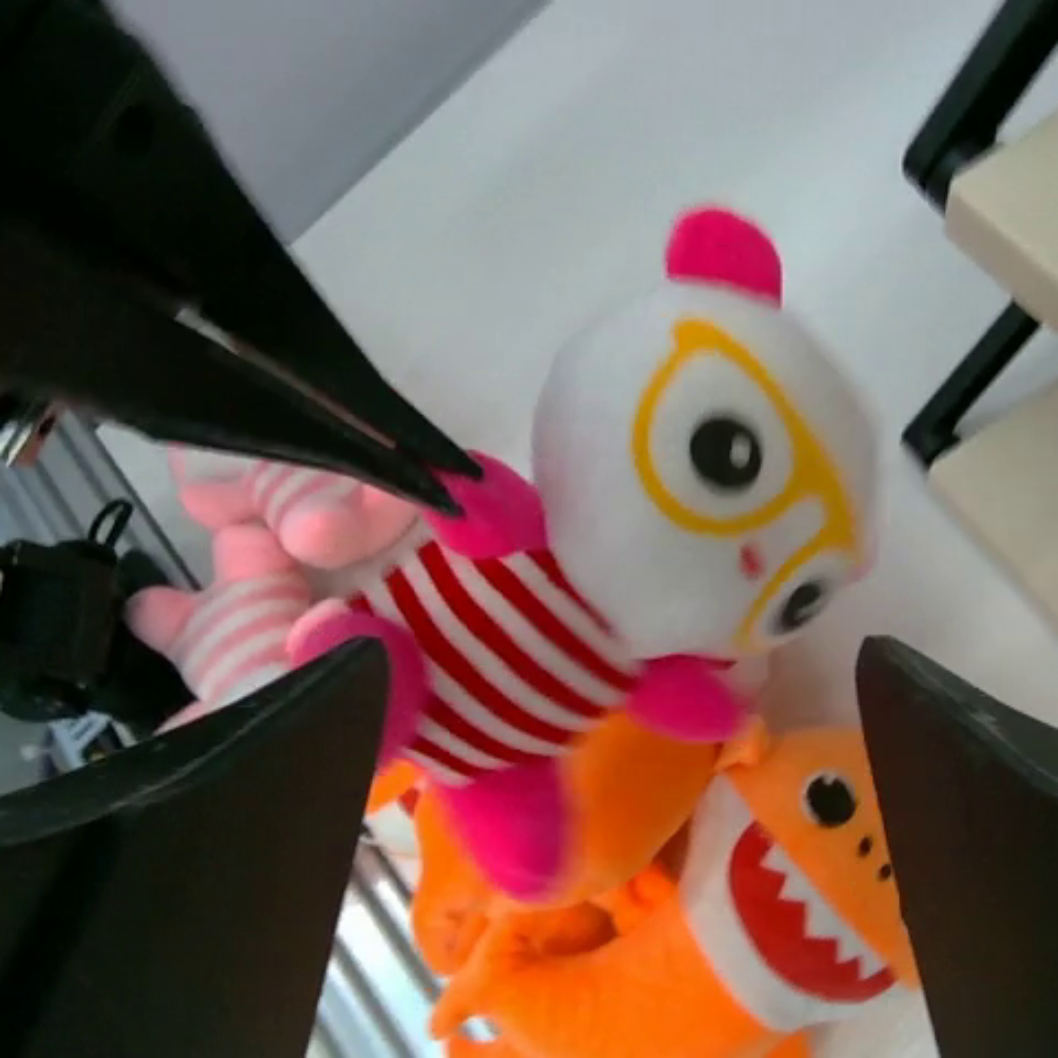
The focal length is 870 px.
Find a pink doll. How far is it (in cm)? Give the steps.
Location: (695, 519)
Endpoints: (428, 772), (822, 352)
Span in pixels = √((822 - 428)² + (772 - 352)²) = 576 px
Actual span ≈ 15.6 cm
Depth = focal length × actual span / span in pixels = 870 × 15.6 / 576 = 23.6 cm
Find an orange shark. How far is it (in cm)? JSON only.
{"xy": [779, 937], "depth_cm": 32.8}
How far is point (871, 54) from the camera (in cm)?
59.0
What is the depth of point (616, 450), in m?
0.222
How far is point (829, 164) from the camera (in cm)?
56.6
